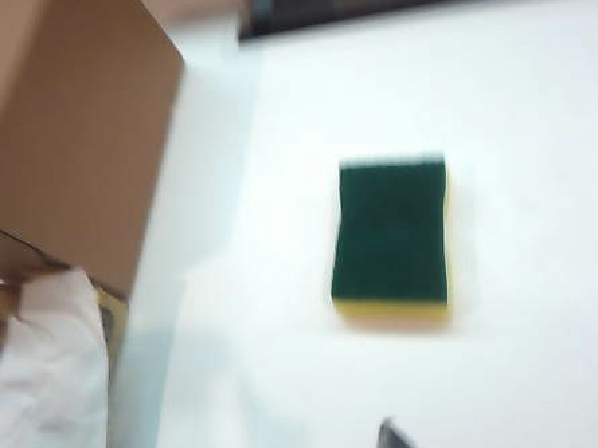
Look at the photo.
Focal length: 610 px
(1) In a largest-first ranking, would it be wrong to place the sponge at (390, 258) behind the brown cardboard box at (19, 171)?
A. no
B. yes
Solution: A
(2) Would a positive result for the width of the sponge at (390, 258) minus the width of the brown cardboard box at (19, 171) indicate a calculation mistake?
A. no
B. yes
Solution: B
